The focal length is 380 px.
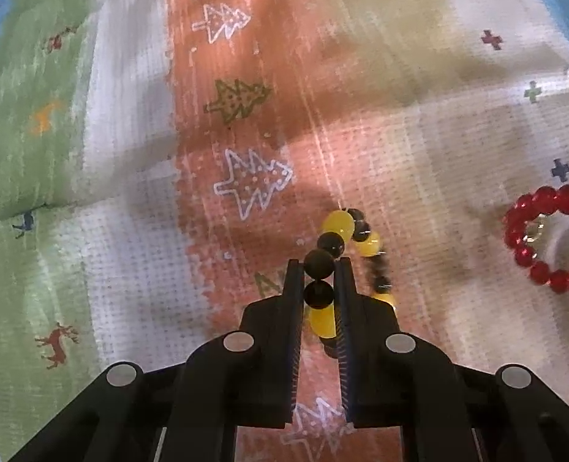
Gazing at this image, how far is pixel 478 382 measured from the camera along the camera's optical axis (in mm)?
67

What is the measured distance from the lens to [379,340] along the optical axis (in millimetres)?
83

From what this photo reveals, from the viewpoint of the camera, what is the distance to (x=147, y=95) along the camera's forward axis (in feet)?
0.742

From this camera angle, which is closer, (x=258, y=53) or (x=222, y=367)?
(x=222, y=367)

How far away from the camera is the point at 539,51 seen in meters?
0.213

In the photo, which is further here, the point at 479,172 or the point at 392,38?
the point at 392,38

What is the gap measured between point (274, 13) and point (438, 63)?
0.398ft

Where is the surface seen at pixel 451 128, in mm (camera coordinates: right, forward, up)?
(99, 203, 60)

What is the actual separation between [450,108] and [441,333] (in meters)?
0.131

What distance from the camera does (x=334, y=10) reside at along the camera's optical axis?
0.233m

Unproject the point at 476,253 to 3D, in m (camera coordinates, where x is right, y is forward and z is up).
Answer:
(0.106, 0.191, -0.015)

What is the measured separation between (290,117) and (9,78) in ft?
0.826

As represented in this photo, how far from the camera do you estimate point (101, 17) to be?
0.246 m

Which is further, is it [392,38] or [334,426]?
[392,38]

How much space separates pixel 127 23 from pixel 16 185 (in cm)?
14.7

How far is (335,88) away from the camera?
0.216 metres

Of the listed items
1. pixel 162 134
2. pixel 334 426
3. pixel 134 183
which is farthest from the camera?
pixel 162 134

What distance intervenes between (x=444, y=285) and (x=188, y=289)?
136mm

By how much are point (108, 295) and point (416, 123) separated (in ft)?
0.660

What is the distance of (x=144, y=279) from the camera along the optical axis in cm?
19.4

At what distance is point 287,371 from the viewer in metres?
0.076

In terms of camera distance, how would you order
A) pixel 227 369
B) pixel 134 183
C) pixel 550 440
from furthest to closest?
pixel 134 183 > pixel 227 369 > pixel 550 440

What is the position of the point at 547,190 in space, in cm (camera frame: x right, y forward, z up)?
(12.0, 14.1, 1.5)
